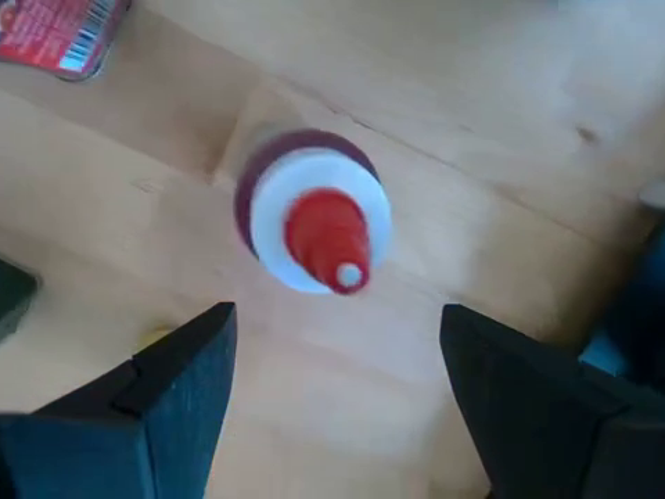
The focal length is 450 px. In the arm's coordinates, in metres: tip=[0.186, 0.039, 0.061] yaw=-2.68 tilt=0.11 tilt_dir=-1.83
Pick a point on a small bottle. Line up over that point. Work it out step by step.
Small bottle: pixel (51, 35)
Where the gripper would land: (312, 239)
Error right in the picture ≈ -0.072 m
Error up in the picture ≈ 0.068 m
Picture right, in the arm's axes = (cos(yaw), sin(yaw)) = (cos(-2.68), sin(-2.68)) = (-0.895, -0.445)
Picture up, in the arm's axes = (-sin(yaw), cos(yaw)) = (0.445, -0.895)
Move = error right * picture right + error up * picture up = -0.072 * (-0.895, -0.445) + 0.068 * (0.445, -0.895) = (0.095, -0.029) m
Goal = tip + move = (0.186, 0.039) + (0.095, -0.029) = (0.281, 0.010) m
Length of the move = sqrt(0.095^2 + (-0.029)^2) = 0.099 m
Lined up to begin with (within 0.02 m)? 0.099 >= 0.02, so no
